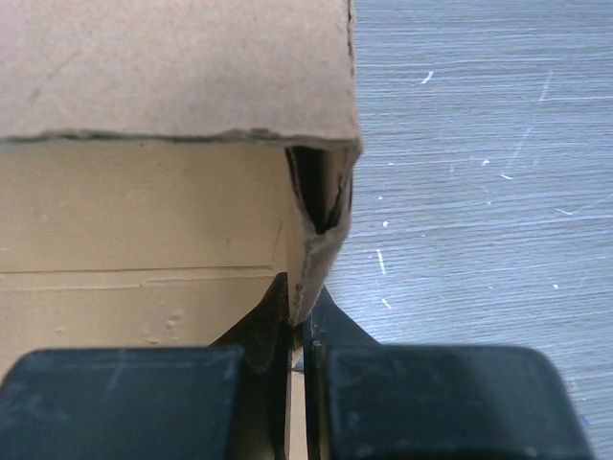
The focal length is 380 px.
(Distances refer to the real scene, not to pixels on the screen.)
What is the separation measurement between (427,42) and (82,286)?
0.281 m

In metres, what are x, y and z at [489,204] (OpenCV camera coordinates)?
(0.129, -0.020, 0.255)

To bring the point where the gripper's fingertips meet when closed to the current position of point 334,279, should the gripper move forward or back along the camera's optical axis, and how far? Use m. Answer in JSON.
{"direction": "forward", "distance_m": 0.086}

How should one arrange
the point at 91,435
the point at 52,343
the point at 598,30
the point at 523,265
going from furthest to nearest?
the point at 598,30
the point at 523,265
the point at 52,343
the point at 91,435

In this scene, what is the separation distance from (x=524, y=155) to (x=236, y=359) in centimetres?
28.7

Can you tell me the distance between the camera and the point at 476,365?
3.3 cm

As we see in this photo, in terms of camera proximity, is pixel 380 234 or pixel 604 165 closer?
pixel 380 234

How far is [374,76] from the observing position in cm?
26.1

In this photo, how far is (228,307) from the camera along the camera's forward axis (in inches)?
8.74

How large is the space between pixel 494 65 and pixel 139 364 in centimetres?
31.6

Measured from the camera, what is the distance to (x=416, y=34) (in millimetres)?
270

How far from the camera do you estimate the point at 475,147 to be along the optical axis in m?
0.261

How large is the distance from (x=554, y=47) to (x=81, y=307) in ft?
1.224

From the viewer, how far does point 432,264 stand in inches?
9.60

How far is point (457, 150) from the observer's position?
0.849 ft

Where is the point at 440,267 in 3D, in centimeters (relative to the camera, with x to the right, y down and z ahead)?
(9.0, 2.2, 24.4)

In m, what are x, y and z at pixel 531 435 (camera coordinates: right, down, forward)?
(0.018, 0.016, 0.030)

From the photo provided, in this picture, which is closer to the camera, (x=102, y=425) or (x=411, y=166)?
(x=102, y=425)

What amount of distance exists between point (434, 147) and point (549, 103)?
0.099 m

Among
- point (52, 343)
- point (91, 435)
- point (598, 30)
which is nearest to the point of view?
point (91, 435)

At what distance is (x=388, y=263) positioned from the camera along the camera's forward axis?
0.790ft

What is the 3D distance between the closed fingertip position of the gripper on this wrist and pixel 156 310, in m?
0.111

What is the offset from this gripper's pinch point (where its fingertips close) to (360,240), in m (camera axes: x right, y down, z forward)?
(0.040, -0.014, 0.092)

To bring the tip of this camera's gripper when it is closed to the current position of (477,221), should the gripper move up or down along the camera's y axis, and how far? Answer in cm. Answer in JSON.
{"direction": "up", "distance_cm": 2.6}

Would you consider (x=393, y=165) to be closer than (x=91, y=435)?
No

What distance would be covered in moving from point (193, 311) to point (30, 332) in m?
0.093

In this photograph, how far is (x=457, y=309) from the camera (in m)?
0.241
